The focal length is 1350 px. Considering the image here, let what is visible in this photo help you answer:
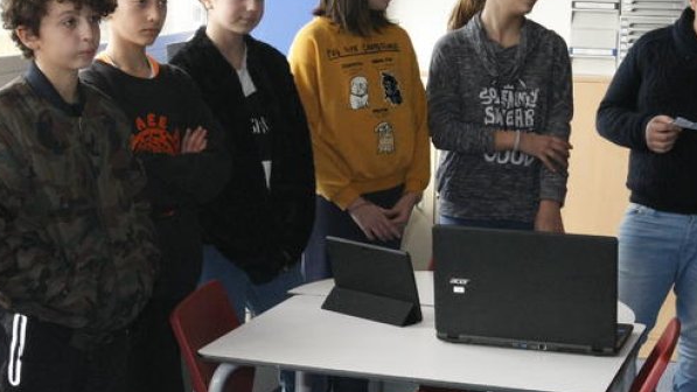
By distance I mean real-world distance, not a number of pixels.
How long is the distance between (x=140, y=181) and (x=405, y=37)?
4.16 ft

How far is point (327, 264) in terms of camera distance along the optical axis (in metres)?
4.07

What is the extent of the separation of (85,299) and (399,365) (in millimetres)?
644

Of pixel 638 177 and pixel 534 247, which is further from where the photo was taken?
pixel 638 177

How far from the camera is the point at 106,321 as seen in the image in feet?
9.09

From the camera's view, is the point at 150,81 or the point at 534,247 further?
the point at 150,81

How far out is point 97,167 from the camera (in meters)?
2.79

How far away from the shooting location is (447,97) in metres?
3.93

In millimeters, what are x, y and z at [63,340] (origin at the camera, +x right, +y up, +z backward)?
(-585, -296, -2760)

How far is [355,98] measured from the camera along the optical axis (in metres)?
3.77

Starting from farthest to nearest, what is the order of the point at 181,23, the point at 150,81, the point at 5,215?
the point at 181,23
the point at 150,81
the point at 5,215

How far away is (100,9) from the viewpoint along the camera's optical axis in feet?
9.36

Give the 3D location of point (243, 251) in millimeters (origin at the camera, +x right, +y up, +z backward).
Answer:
(-272, -143, -3486)

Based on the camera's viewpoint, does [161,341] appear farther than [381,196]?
No

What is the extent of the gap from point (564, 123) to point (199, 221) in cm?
118

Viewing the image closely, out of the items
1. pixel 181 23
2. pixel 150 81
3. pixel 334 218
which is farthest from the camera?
pixel 181 23

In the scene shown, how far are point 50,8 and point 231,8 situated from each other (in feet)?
2.49

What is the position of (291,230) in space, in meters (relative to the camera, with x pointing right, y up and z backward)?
(-0.15, -0.09, -3.59)

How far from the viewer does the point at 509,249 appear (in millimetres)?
2721

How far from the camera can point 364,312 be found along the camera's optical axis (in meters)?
3.07

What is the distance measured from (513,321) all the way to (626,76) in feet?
4.63

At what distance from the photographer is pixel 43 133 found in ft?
8.88

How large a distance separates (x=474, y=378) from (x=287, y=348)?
0.41m
